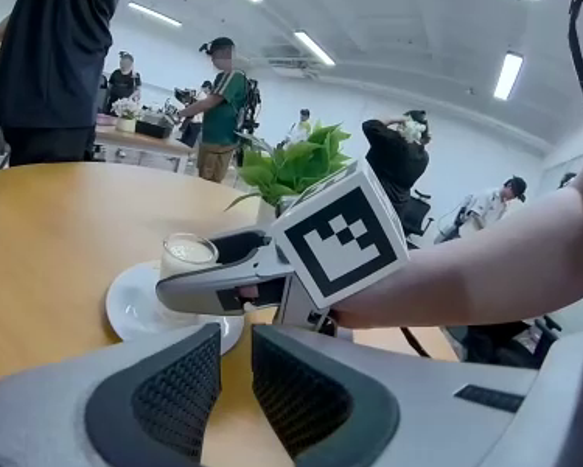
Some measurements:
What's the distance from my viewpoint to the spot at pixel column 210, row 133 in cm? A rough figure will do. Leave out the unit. 181
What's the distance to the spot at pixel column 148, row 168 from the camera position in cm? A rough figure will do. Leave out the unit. 65
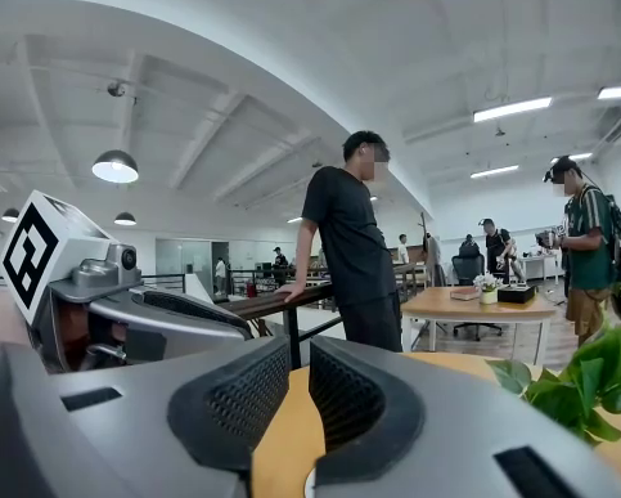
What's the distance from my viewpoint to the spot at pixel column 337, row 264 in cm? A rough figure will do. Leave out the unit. 91
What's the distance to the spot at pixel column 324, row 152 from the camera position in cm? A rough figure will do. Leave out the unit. 395
